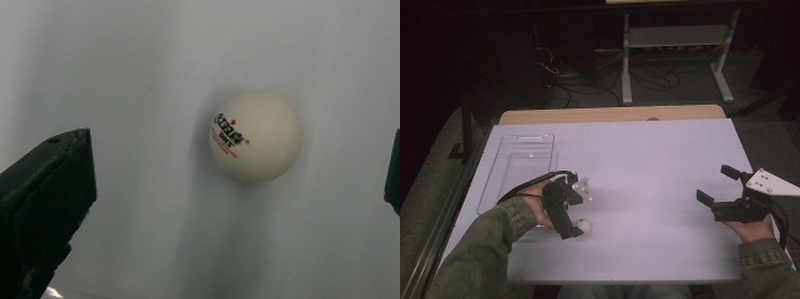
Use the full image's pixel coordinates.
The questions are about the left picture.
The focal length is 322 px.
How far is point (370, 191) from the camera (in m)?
0.157
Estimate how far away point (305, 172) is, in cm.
15.8
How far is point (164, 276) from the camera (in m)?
0.160
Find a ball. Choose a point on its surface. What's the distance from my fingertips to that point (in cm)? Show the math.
Where the fingertips would meet: pixel (240, 139), depth ≈ 11.2 cm
Ball: pixel (256, 138), depth ≈ 12.1 cm
Forward = object depth - fingertip depth = 12.1 - 11.2 = 0.9 cm
Right of the fingertips ≈ 0.7 cm
Down from the fingertips ≈ 0.0 cm
Distance = √(forward² + right² + down²) = √(0.9² + 0.7² + 0.0²) = 1.1 cm
